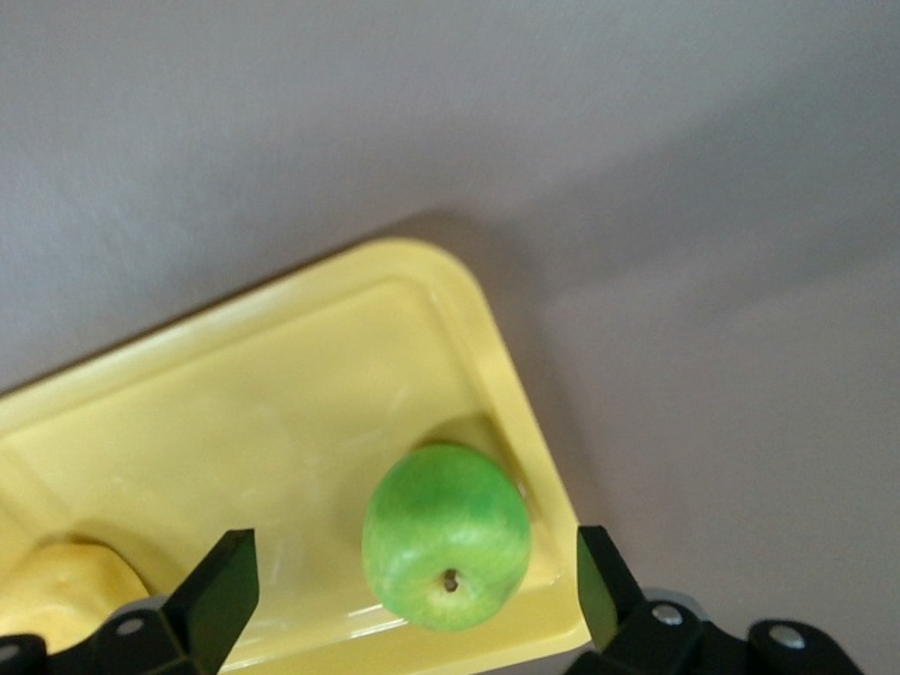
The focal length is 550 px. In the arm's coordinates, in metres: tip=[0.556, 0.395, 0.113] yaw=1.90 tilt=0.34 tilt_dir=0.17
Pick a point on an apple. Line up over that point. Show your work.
Apple: at (445, 526)
Where the gripper would land: (440, 362)
Gap right in the picture ≈ 0.005 m
Gap up in the picture ≈ -0.048 m
Picture right, in the arm's axes = (cos(yaw), sin(yaw)) = (cos(1.90), sin(1.90)) = (-0.323, 0.946)
Picture up, in the arm's axes = (-sin(yaw), cos(yaw)) = (-0.946, -0.323)
Move = gap right · picture right + gap up · picture up = 0.005 · (-0.323, 0.946) + (-0.048) · (-0.946, -0.323) = (0.044, 0.020) m
Target = tip + move = (0.556, 0.395) + (0.044, 0.020) = (0.600, 0.415) m
Distance to move = √(0.044² + 0.020²) = 0.048 m
Lined up already (within 0.02 m)? 0.048 ≥ 0.02, so no
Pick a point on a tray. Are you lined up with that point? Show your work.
Tray: at (260, 414)
Where the gripper would land: (440, 362)
Gap right in the picture ≈ -0.094 m
Gap up in the picture ≈ -0.031 m
Picture right, in the arm's axes = (cos(yaw), sin(yaw)) = (cos(1.90), sin(1.90)) = (-0.323, 0.946)
Picture up, in the arm's axes = (-sin(yaw), cos(yaw)) = (-0.946, -0.323)
Move = gap right · picture right + gap up · picture up = -0.094 · (-0.323, 0.946) + (-0.031) · (-0.946, -0.323) = (0.060, -0.079) m
Target = tip + move = (0.556, 0.395) + (0.060, -0.079) = (0.616, 0.316) m
Distance to move = √(0.060² + (-0.079)²) = 0.099 m
Lined up (within 0.02 m)? 0.099 ≥ 0.02, so no
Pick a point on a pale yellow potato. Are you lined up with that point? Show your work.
Pale yellow potato: at (66, 587)
Where the gripper would land: (440, 362)
Gap right in the picture ≈ -0.210 m
Gap up in the picture ≈ -0.128 m
Picture right, in the arm's axes = (cos(yaw), sin(yaw)) = (cos(1.90), sin(1.90)) = (-0.323, 0.946)
Picture up, in the arm's axes = (-sin(yaw), cos(yaw)) = (-0.946, -0.323)
Move = gap right · picture right + gap up · picture up = -0.210 · (-0.323, 0.946) + (-0.128) · (-0.946, -0.323) = (0.189, -0.157) m
Target = tip + move = (0.556, 0.395) + (0.189, -0.157) = (0.745, 0.238) m
Distance to move = √(0.189² + (-0.157)²) = 0.246 m
Lined up (within 0.02 m)? 0.246 ≥ 0.02, so no
